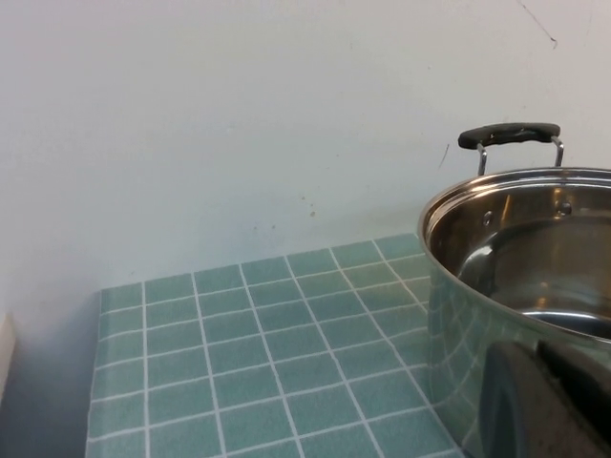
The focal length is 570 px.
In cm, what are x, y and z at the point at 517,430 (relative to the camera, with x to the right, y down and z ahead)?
(3.0, 2.7, 8.1)

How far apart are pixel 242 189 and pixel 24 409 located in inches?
12.47

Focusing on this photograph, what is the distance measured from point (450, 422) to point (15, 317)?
40.5 centimetres

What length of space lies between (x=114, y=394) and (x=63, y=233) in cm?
17.3

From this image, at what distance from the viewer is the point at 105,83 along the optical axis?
1.585 feet

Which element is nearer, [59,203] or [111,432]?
[111,432]

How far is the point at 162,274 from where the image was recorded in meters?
0.573

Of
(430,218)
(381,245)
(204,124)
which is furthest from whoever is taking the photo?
(381,245)

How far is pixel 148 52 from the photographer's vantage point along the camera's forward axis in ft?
1.582

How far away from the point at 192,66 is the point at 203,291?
20.6 centimetres

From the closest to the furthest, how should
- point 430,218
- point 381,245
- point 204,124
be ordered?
point 430,218 < point 204,124 < point 381,245

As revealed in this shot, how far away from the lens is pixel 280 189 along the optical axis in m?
0.571

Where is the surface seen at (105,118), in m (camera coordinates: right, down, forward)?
(-0.167, -0.101, 0.495)

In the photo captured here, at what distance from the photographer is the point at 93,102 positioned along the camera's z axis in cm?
48.7

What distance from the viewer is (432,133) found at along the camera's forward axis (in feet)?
1.949

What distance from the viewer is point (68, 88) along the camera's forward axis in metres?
0.476

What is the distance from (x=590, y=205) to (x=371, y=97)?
0.218 metres

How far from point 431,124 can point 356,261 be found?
0.159 metres

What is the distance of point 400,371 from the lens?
435mm

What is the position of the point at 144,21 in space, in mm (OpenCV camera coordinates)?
(-128, -175, 472)

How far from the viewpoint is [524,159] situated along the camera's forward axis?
648mm

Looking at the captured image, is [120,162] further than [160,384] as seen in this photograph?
Yes
